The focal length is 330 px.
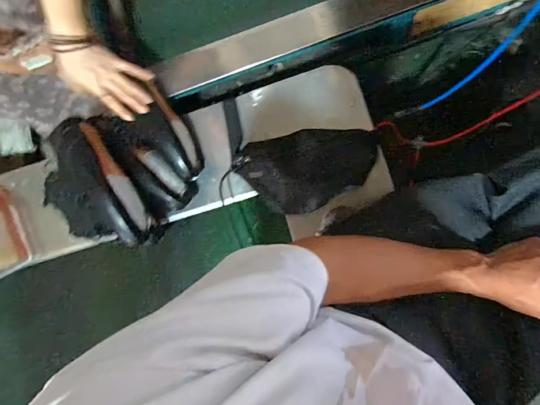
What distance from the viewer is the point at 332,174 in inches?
24.77

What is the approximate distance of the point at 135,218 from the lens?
618 millimetres

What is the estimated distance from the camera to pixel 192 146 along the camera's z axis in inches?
26.90

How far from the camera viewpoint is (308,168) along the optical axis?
0.627 m

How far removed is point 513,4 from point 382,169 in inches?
20.90

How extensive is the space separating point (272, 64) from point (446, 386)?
0.702m

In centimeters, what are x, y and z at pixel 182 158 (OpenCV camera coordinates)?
(-16.4, -8.9, 66.2)

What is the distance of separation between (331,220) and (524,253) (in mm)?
326

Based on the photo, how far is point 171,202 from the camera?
67.0 cm

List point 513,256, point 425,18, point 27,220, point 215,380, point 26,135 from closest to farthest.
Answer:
point 215,380 → point 513,256 → point 425,18 → point 27,220 → point 26,135

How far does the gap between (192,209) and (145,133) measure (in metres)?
0.171

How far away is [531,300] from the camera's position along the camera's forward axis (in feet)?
1.185

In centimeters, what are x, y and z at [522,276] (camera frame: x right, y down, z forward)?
(29.8, 8.7, 36.6)

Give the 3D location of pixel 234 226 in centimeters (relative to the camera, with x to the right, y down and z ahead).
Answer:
(-6.9, 4.4, 70.2)

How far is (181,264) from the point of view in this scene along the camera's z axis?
27.32 inches

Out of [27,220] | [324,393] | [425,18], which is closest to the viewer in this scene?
[324,393]

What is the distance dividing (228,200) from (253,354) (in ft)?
1.531

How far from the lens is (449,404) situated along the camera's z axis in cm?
34.4

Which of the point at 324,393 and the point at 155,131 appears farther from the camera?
the point at 155,131

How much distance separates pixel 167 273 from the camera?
68.6 centimetres

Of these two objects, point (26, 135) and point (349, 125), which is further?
point (26, 135)

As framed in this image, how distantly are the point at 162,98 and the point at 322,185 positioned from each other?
1.166ft

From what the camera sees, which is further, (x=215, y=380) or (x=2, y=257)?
(x=2, y=257)
